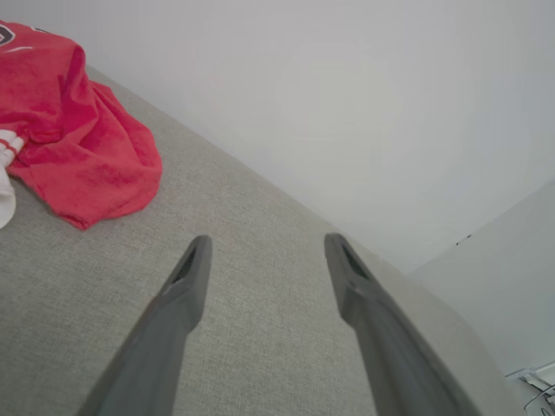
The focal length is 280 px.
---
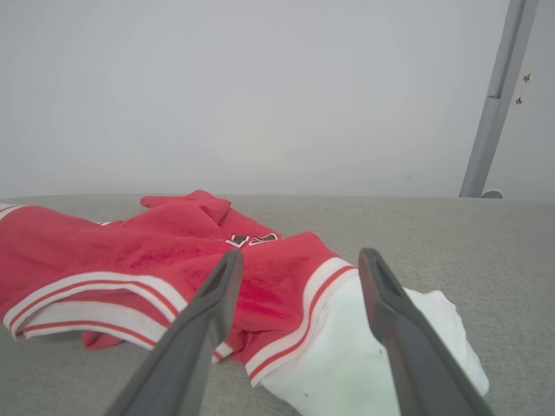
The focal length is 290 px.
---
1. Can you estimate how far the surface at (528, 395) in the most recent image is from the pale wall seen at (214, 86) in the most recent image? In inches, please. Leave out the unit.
22.8
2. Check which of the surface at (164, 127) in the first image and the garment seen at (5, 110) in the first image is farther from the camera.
surface at (164, 127) in the first image
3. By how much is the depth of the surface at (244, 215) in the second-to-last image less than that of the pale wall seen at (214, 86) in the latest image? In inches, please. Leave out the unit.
7.7
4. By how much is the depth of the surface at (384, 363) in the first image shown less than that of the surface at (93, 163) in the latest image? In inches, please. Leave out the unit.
23.2
